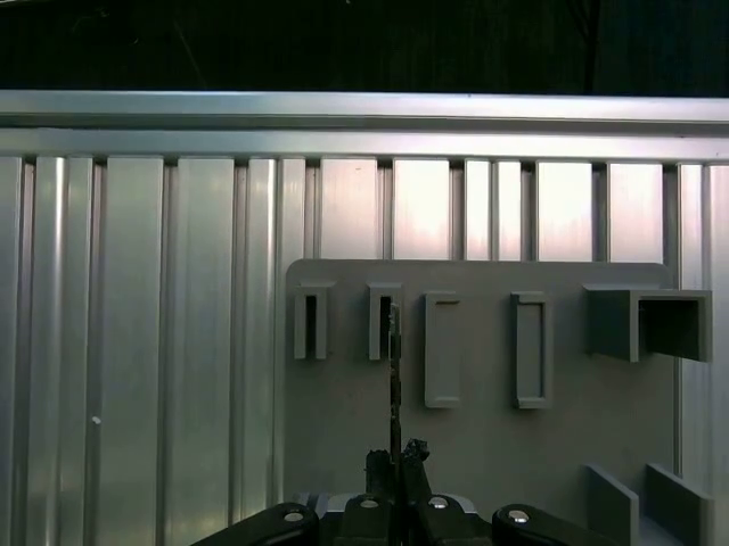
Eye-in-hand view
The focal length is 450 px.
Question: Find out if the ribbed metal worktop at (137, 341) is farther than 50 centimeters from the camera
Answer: nope

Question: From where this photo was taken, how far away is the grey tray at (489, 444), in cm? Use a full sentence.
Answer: The z-distance from the camera to the grey tray at (489, 444) is 23.7 centimeters.

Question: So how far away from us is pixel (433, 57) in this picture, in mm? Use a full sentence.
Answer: The distance between the lens and pixel (433, 57) is 1046 millimeters.

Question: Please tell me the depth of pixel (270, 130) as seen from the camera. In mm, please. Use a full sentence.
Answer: The distance from the camera to pixel (270, 130) is 250 millimeters.

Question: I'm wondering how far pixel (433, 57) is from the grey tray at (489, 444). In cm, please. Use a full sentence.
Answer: The grey tray at (489, 444) and pixel (433, 57) are 101.5 centimeters apart.

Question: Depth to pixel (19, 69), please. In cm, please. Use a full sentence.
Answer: In camera coordinates, pixel (19, 69) has a depth of 103.6 centimeters.

